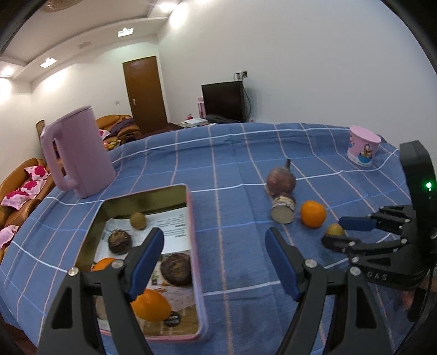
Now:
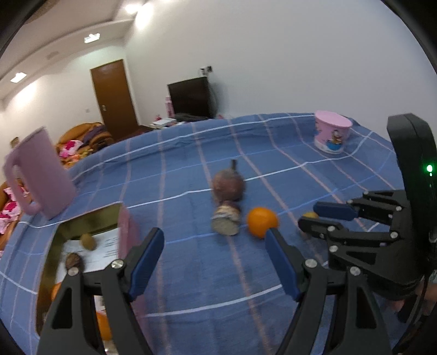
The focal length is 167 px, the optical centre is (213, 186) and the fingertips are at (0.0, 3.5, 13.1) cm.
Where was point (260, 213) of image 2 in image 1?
[313, 205]
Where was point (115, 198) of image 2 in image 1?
[166, 183]
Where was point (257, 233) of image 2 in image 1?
[308, 223]
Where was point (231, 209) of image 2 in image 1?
[289, 200]
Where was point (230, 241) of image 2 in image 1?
[285, 228]
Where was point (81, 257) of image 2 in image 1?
[129, 236]
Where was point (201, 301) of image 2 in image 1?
[266, 277]
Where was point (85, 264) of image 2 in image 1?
[133, 242]
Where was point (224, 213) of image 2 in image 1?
[284, 202]
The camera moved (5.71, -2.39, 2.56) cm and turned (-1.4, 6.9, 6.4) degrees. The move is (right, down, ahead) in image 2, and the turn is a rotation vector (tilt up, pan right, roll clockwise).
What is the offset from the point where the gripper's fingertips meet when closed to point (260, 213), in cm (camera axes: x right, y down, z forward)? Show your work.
Same point in image 1: (313, 205)
Lens distortion: too large to triangulate
Estimated depth ≈ 18.2 cm
Right of the camera ≈ 5.3 cm
Down from the camera ≈ 3.1 cm
Offset = (right, down, depth) - fingertips = (5.3, 3.1, 18.2) - (0.0, 3.5, 13.1) = (5.3, -0.4, 5.1) cm
Would the fingertips close on that exact spot? no
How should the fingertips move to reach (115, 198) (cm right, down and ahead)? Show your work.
Same point in image 1: (166, 183)
Lens distortion: too large to triangulate
Estimated depth ≈ 29.4 cm
Right of the camera ≈ -19.8 cm
Down from the camera ≈ 2.4 cm
Offset = (right, down, depth) - fingertips = (-19.8, 2.4, 29.4) - (0.0, 3.5, 13.1) = (-19.8, -1.1, 16.3) cm
Would the fingertips close on that exact spot? no
